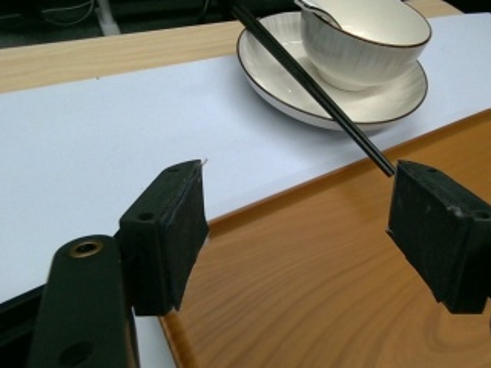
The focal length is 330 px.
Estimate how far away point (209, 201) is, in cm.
22.8
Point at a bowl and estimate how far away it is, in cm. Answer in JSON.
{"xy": [362, 51], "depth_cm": 25.9}
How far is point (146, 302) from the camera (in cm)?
7.6
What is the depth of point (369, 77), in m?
0.282
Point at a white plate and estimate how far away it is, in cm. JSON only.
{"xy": [376, 105], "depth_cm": 31.7}
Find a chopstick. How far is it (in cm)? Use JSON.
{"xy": [344, 121], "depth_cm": 25.2}
